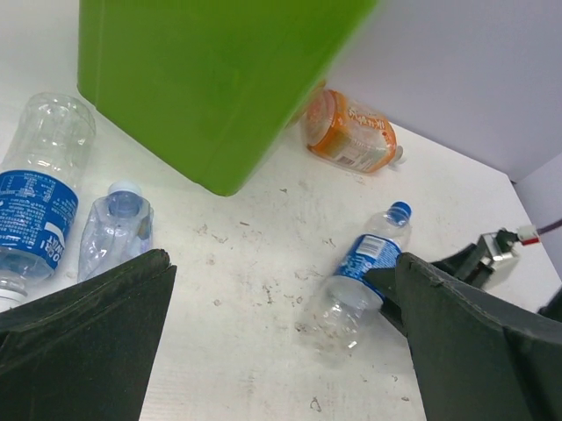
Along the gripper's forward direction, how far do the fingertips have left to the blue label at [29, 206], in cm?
10.5 cm

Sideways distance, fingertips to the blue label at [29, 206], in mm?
201 mm to the left

